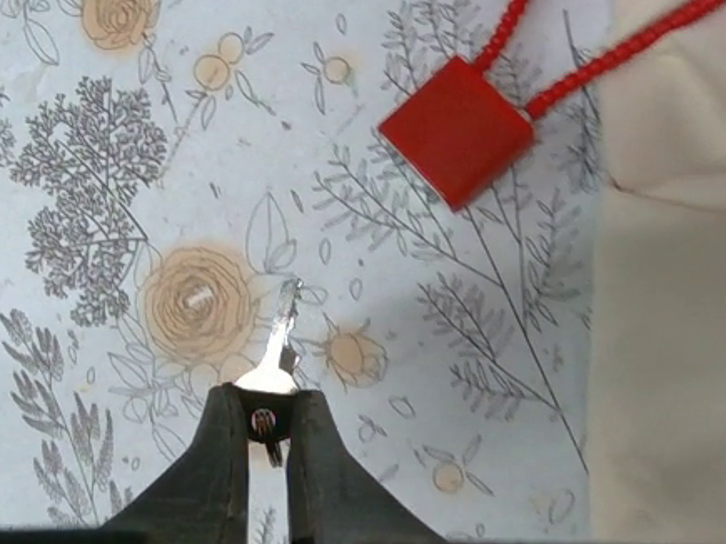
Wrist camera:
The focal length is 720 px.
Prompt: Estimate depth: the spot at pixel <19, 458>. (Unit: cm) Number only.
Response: 24.5

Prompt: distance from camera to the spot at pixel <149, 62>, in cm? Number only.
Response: 24.3

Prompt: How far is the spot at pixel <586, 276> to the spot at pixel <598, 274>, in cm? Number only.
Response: 2.6

